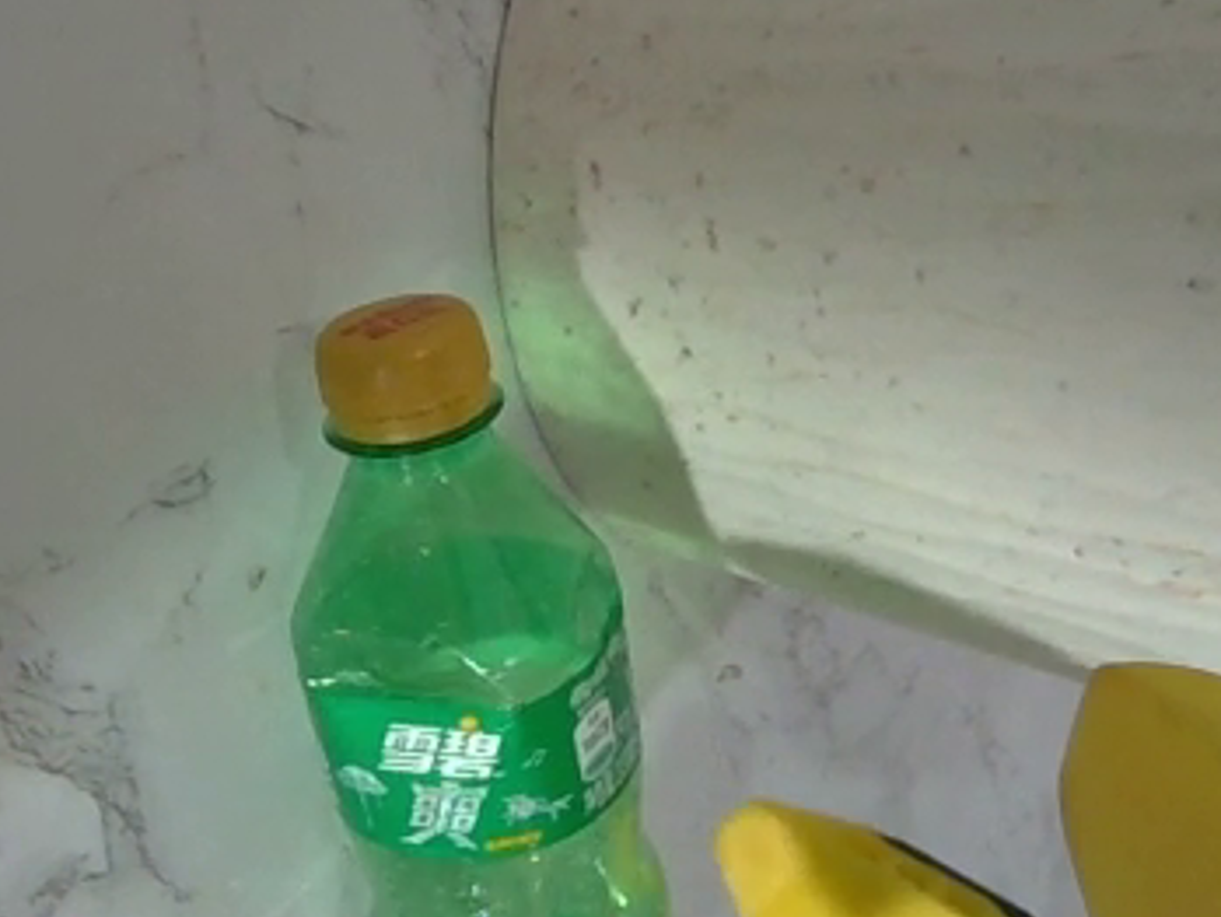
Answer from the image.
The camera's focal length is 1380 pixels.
If you rotated this photo by 180 degrees, would the bottle located at column 456, row 621 be the lower of the two, compared with the yellow cap located at column 404, row 365?
no
If a pan meant to centre the yellow cap located at column 404, row 365 went the wrong way, which edge of the view would the yellow cap located at column 404, row 365 drift toward, right or left?
left
If the image were mistakenly rotated 180 degrees, which side of centre would the yellow cap located at column 404, row 365 land on, right or left?
right
